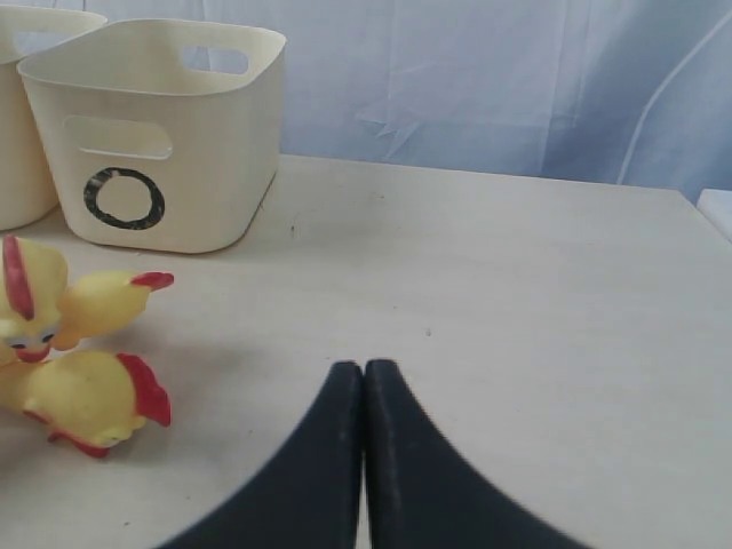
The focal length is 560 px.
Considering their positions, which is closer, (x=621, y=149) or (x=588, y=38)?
(x=588, y=38)

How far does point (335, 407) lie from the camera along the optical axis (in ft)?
0.309

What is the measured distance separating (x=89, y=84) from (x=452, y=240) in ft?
1.200

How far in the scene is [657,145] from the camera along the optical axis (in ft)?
2.520

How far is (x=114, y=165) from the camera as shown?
431 millimetres

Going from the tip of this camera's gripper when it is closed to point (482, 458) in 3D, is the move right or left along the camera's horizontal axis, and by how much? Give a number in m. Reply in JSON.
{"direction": "right", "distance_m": 0.070}

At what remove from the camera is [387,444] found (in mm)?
83

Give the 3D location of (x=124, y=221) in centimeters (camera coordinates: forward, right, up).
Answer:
(46.4, -19.6, 2.4)

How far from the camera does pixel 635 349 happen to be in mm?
429

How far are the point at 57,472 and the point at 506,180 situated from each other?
0.536 m

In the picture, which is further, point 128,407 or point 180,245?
point 180,245

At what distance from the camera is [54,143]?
418 mm

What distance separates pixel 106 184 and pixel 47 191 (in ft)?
0.361

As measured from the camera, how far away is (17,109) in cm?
45.1

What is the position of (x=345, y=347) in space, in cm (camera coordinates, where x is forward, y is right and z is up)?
(40.7, -1.3, -7.0)

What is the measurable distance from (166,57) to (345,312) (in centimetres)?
37.1

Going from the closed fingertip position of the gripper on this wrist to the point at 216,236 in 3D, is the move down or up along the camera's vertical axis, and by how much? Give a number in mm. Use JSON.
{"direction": "up", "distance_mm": 44}

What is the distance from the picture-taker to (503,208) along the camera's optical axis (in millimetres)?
610

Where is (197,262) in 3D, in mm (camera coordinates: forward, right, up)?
(483, -143, -10)

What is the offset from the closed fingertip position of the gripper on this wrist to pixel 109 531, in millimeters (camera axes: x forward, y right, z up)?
(163, -126, -108)

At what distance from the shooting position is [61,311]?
0.315 m

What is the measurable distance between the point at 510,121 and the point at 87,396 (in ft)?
2.073

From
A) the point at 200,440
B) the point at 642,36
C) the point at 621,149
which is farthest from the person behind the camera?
the point at 621,149

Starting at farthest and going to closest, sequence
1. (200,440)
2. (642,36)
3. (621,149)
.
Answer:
(621,149)
(642,36)
(200,440)

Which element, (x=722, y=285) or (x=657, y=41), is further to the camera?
(x=657, y=41)

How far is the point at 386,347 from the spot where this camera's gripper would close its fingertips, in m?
0.293

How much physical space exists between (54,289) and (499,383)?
0.280 meters
